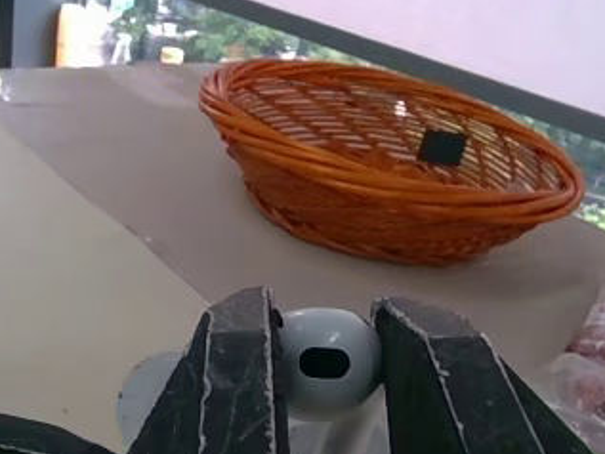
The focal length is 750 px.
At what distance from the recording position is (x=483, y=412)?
7.0 centimetres

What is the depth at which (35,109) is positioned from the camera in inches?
24.19

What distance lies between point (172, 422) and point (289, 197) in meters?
0.40

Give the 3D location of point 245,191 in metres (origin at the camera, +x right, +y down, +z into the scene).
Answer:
(-0.042, -0.025, 0.543)

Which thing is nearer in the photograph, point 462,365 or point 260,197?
point 462,365

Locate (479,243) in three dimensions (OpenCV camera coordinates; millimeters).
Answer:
(111, 10, 470)

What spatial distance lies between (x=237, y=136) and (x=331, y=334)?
383 millimetres

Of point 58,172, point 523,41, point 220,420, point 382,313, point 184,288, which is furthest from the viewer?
point 523,41

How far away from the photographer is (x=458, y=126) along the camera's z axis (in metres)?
0.62

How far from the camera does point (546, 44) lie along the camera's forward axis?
841mm

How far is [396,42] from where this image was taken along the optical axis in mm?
944

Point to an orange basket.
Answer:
(390, 163)

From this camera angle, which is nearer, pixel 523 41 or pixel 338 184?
pixel 338 184

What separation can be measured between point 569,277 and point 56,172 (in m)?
0.36

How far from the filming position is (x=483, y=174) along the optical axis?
0.58 metres

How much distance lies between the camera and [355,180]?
0.42 m

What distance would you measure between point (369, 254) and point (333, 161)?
0.250 feet

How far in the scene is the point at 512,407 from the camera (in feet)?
0.23
